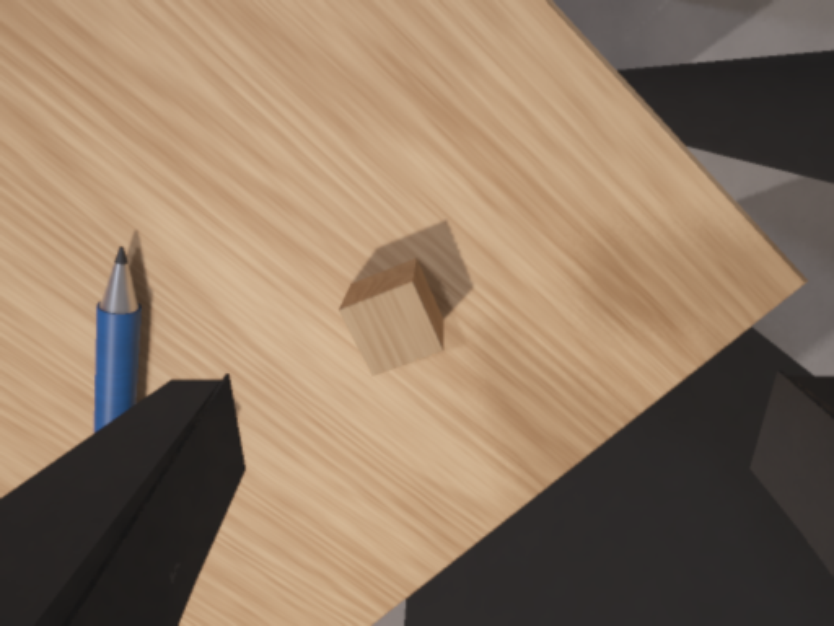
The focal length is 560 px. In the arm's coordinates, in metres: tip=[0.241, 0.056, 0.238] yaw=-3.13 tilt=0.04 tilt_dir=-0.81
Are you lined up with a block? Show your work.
Block: pixel (393, 318)
Spot straight below the gripper: (465, 214)
Offset right in the picture ≈ -0.025 m
Offset up in the picture ≈ -0.031 m
Picture right, in the arm's axes = (cos(yaw), sin(yaw)) = (cos(-3.13), sin(-3.13)) = (-1.000, -0.012)
Picture up, in the arm's axes = (-sin(yaw), cos(yaw)) = (0.012, -1.000)
Move = offset right · picture right + offset up · picture up = -0.025 · (-1.000, -0.012) + (-0.031) · (0.012, -1.000) = (0.025, 0.031) m
New position = tip + move = (0.241, 0.056) + (0.025, 0.031) = (0.266, 0.087) m
Distance to move = √(0.025² + 0.031²) = 0.040 m
Lined up (within 0.02 m)? 0.040 ≥ 0.02, so no
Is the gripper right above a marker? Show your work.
Marker: pixel (116, 344)
Spot straight below the gripper: (465, 214)
Offset right in the picture ≈ -0.137 m
Offset up in the picture ≈ -0.048 m
Picture right, in the arm's axes = (cos(yaw), sin(yaw)) = (cos(-3.13), sin(-3.13)) = (-1.000, -0.012)
Picture up, in the arm's axes = (-sin(yaw), cos(yaw)) = (0.012, -1.000)
Move = offset right · picture right + offset up · picture up = -0.137 · (-1.000, -0.012) + (-0.048) · (0.012, -1.000) = (0.136, 0.050) m
New position = tip + move = (0.241, 0.056) + (0.136, 0.050) = (0.377, 0.106) m
Distance to move = √(0.136² + 0.050²) = 0.145 m
Lined up (within 0.02 m)? 0.145 ≥ 0.02, so no
